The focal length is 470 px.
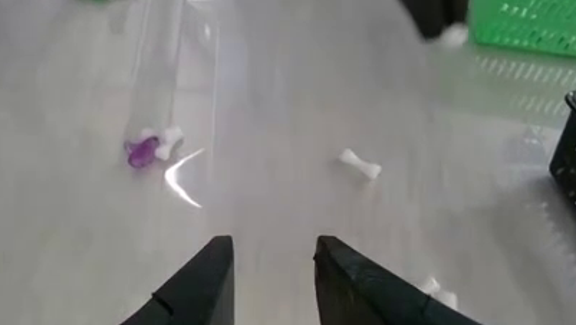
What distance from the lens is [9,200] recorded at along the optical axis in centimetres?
24.3

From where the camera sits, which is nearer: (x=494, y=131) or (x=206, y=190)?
(x=206, y=190)

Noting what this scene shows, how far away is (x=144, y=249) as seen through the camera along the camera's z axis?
234mm

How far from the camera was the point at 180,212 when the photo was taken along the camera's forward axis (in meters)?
0.251

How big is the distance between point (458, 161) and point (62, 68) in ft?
0.887

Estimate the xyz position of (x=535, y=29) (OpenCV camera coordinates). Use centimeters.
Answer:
(17.6, -9.5, 35.7)

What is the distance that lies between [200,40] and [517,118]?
22.7 cm

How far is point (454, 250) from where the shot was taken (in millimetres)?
255

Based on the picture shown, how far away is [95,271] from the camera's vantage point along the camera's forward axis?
223mm

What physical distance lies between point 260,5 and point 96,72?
0.478 ft

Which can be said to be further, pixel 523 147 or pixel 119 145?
pixel 523 147

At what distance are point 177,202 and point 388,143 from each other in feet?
0.447

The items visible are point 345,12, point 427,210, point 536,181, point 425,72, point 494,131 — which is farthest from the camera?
point 345,12

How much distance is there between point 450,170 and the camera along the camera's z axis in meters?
0.291

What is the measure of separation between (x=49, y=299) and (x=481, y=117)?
11.15 inches

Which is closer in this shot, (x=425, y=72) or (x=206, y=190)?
(x=206, y=190)

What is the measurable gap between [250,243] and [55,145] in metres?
0.135

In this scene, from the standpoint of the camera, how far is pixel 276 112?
30.8cm

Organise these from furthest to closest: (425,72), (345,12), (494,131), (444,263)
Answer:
(345,12) → (425,72) → (494,131) → (444,263)

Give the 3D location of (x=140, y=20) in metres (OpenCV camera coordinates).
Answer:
(-0.116, -0.110, 0.358)

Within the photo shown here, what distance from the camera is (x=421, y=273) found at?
9.59 inches

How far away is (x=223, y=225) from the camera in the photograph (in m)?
0.249

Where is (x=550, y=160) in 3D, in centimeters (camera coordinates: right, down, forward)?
(15.3, -0.1, 29.0)
